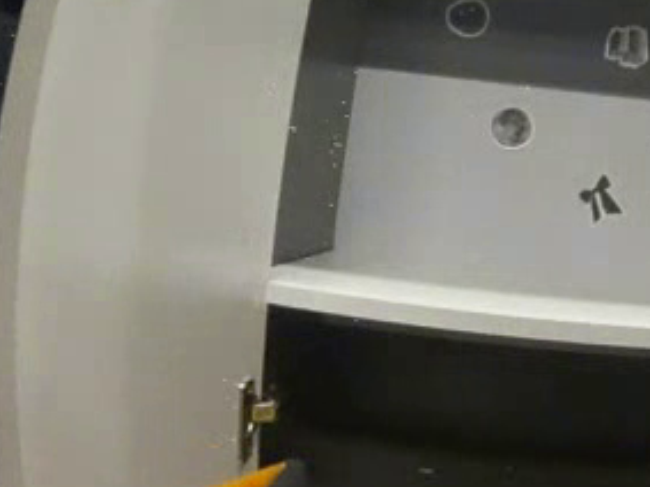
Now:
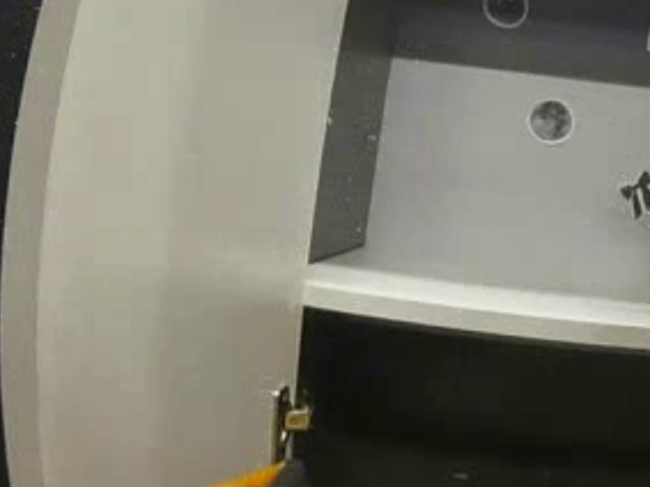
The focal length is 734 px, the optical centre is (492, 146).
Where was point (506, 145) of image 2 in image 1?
[468, 152]
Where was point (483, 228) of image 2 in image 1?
[446, 231]
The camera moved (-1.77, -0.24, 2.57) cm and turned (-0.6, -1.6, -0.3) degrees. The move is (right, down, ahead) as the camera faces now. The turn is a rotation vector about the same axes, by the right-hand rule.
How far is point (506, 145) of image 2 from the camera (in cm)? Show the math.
Match in image 1: (468, 152)
Lens distortion: small
Without the rotation = (468, 152) rotated by (0.6, 1.6, 0.3) degrees = (488, 144)
Shift in x = 488 − 506 = -18 px
Pixels from centre = 488 − 492 = -4 px
Depth = (focal length × move right − pixels from centre × move ahead) / shift = (734 × (-1.77) − (-4) × 2.57) / (-18) = (-1299.18 − (-10.28)) / (-18) = -1288.9 / (-18) = 71.6 cm
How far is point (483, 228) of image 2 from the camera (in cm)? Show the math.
Match in image 1: (446, 231)
Lens distortion: too large to triangulate
Depth ≈ 72.5 cm
